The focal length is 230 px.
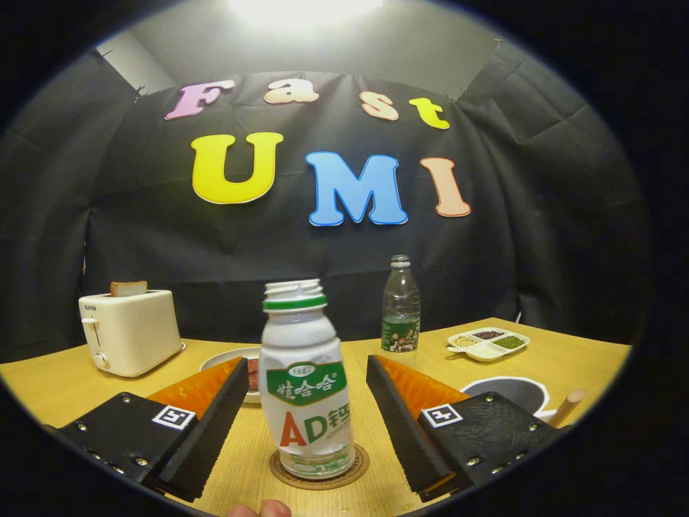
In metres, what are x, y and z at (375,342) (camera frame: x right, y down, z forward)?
(0.081, 0.238, 0.548)

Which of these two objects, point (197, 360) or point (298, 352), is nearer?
point (298, 352)

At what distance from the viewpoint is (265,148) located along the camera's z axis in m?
0.683

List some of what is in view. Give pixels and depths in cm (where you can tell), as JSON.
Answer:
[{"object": "bottle", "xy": [305, 380], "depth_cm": 10.6}, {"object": "coaster", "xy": [316, 484]}]

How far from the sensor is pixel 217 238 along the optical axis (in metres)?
0.627

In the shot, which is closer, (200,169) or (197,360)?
(197,360)

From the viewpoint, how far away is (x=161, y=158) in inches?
22.90

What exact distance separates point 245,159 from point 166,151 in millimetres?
334

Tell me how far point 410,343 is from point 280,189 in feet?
1.999

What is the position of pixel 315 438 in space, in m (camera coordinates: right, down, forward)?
(-0.012, 0.123, 0.100)

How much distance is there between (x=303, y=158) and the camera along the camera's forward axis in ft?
2.333

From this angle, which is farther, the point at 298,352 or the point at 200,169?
the point at 200,169

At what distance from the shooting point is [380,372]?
122mm

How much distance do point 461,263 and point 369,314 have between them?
0.409 meters

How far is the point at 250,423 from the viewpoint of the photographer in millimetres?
195

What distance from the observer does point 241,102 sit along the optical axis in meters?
0.673

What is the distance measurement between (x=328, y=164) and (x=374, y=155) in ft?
0.586

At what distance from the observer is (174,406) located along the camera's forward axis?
0.062 m
